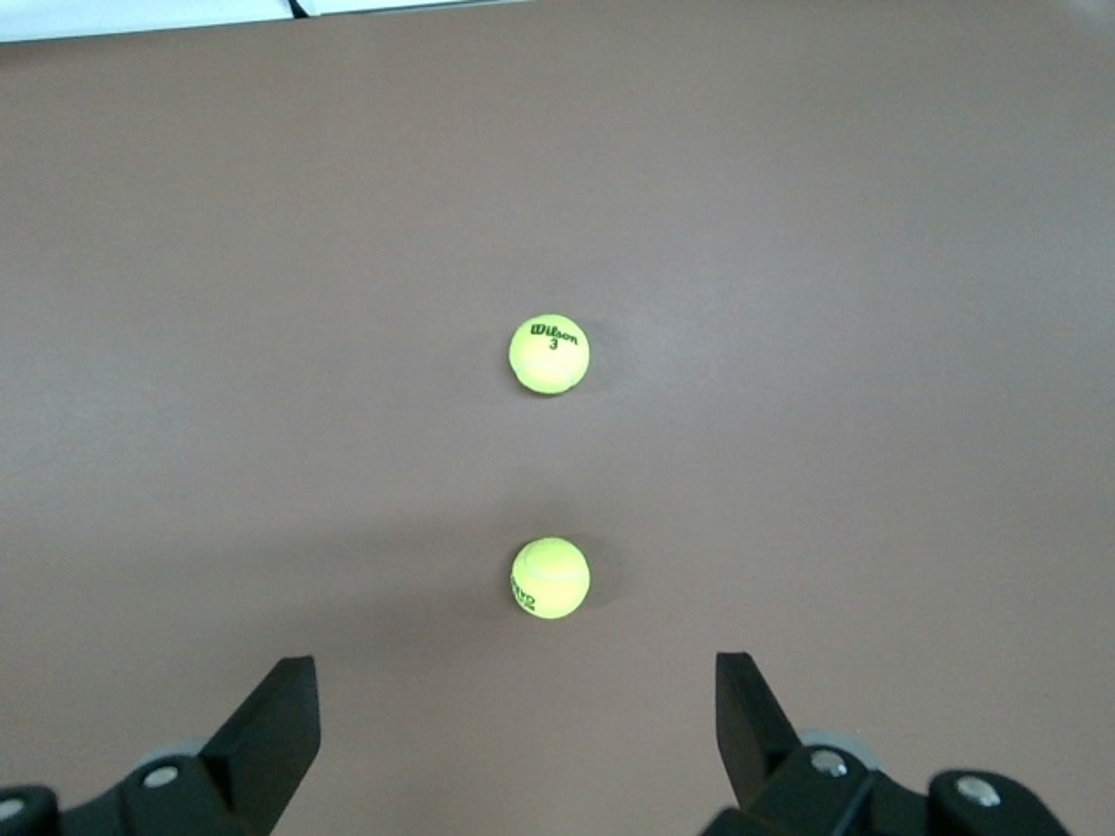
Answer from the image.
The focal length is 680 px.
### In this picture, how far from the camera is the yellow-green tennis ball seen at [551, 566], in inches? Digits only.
21.7

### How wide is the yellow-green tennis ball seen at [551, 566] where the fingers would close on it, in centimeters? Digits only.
6.5

